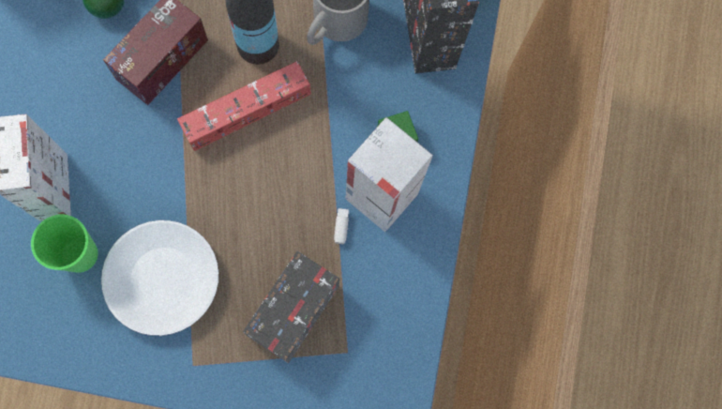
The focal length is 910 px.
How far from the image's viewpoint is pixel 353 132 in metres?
1.263

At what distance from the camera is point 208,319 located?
3.933 ft

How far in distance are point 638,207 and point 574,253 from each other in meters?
1.064

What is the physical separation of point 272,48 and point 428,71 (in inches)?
8.72

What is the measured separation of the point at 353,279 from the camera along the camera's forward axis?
3.995 feet

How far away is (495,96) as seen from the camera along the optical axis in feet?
7.116

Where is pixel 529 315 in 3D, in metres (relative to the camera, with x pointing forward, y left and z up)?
(1.336, -0.247, -0.163)

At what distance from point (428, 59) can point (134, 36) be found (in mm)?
393

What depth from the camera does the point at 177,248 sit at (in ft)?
3.979

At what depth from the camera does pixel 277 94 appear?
122.8 cm

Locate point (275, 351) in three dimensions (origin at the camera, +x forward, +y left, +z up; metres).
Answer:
(1.122, 0.105, -0.180)

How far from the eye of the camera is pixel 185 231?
3.949 feet

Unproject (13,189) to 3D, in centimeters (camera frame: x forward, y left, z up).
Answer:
(105.9, 40.2, 1.8)

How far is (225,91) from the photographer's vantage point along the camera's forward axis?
1270 mm

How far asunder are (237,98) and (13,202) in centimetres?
31.3

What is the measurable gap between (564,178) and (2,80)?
792 millimetres

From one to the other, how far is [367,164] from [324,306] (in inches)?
9.09

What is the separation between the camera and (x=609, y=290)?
207.2 cm

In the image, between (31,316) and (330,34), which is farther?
(330,34)

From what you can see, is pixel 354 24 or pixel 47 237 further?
pixel 354 24
